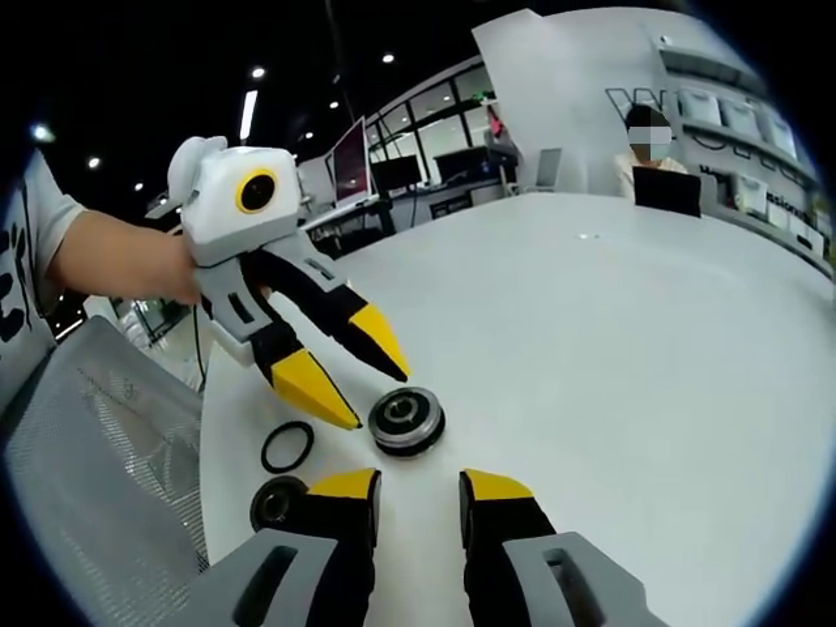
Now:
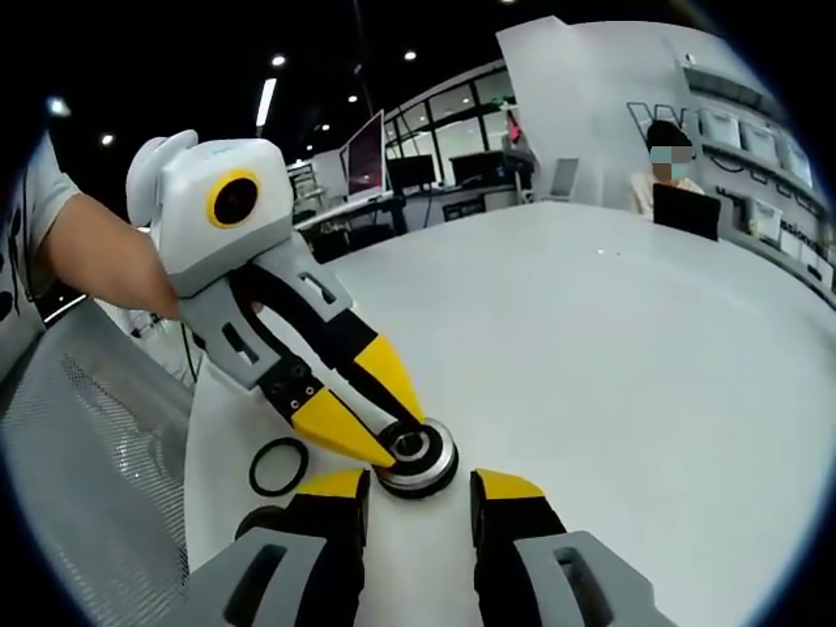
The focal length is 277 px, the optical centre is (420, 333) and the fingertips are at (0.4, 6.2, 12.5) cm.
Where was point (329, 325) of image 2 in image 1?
[329, 295]
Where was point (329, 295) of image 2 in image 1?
[328, 275]
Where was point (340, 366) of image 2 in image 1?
[336, 331]
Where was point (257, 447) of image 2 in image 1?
[268, 431]
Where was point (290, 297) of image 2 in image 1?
[296, 275]
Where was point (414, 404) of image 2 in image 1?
[400, 358]
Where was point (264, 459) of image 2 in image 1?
[274, 441]
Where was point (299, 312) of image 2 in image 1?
[303, 289]
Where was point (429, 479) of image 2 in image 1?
[418, 436]
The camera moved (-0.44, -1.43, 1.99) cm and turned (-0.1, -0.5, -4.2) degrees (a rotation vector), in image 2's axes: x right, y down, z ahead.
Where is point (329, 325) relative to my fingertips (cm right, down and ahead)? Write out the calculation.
In image 1: (329, 295)
Lens distortion: too large to triangulate
Depth ~ 13.2 cm
Right of the camera ~ -4.5 cm
Down from the camera ~ -0.4 cm
Offset = (right, down, depth) - fingertips = (-4.5, -0.4, 13.2) - (0.4, 6.2, 12.5) = (-4.9, -6.6, 0.7) cm
Between the fingers? no
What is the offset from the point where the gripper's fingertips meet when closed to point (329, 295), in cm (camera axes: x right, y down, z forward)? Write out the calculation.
In image 1: (328, 275)
Lens distortion: too large to triangulate
Depth ~ 14.1 cm
Right of the camera ~ -4.8 cm
Down from the camera ~ -2.0 cm
Offset = (right, down, depth) - fingertips = (-4.8, -2.0, 14.1) - (0.4, 6.2, 12.5) = (-5.2, -8.2, 1.6) cm
Between the fingers? no
